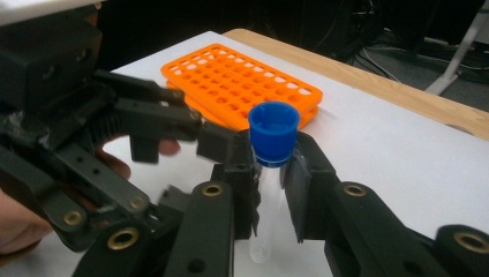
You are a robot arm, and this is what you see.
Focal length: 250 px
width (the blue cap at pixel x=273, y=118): 14mm.
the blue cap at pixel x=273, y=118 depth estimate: 79mm.
